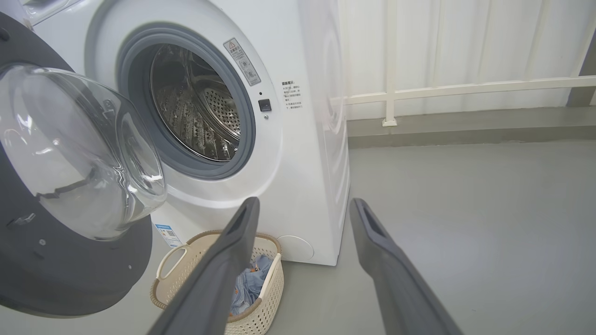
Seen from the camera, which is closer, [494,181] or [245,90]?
[245,90]

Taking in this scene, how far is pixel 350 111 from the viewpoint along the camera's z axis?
4.362ft

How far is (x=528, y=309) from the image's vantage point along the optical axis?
46.3cm

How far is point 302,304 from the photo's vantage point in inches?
22.72

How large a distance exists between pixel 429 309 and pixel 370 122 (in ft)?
4.441

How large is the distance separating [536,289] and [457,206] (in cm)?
31.4

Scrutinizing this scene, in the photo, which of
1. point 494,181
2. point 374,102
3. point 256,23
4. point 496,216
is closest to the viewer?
point 256,23

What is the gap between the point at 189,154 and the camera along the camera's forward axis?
63.2 cm

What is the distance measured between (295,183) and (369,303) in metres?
0.342

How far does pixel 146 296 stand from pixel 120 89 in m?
0.587

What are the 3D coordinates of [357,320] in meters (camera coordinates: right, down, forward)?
(0.138, 0.312, 0.520)

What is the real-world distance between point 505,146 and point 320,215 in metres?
1.019

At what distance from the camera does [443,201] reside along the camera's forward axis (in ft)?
2.589

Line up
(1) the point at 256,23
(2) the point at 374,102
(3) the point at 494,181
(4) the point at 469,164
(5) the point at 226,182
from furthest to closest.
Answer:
(2) the point at 374,102, (4) the point at 469,164, (3) the point at 494,181, (5) the point at 226,182, (1) the point at 256,23

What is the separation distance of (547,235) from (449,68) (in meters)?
0.854

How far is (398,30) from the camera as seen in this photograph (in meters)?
1.064

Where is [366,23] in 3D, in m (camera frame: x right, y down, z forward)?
(0.329, -0.766, 1.077)

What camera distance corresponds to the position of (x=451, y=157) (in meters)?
1.009

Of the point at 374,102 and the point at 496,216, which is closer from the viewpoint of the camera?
the point at 496,216

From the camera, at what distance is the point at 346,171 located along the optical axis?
0.808 metres

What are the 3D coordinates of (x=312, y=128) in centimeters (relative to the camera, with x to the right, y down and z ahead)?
(2.6, -10.2, 41.8)

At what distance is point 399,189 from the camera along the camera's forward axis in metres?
0.892

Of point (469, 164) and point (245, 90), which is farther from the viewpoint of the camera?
point (469, 164)
